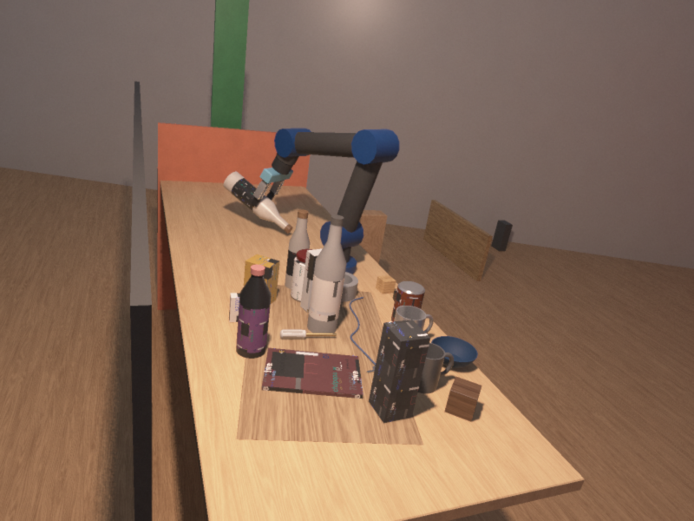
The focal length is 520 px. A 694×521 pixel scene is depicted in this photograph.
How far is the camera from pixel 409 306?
132.4 cm

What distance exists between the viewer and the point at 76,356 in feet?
7.02

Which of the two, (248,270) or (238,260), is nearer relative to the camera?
(248,270)

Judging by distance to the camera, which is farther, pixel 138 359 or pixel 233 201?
pixel 233 201

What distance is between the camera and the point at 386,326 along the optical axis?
1.00 meters

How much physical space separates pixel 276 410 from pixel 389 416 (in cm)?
22.3

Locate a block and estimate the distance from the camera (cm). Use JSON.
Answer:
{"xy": [385, 284], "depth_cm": 155.5}

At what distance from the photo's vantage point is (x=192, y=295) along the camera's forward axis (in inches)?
54.69

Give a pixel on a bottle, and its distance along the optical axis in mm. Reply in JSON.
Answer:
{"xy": [328, 281], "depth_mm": 1240}

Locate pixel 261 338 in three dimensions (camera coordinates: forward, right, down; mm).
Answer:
(1153, -190, 173)

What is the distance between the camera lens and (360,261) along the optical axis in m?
1.78

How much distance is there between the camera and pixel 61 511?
148.0 cm

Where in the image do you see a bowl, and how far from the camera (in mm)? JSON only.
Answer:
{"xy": [456, 350], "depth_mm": 1300}

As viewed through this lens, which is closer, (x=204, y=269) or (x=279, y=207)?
(x=204, y=269)

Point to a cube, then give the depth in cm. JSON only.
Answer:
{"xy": [462, 398], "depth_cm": 105.9}

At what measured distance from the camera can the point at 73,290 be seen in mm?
2623

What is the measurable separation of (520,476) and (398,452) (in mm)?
225

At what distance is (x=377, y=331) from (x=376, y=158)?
0.48 metres

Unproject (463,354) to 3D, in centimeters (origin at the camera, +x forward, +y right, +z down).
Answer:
(128.7, 29.1, 23.4)

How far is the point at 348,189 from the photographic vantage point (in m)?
1.54

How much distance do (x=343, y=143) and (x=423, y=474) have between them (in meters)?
0.96
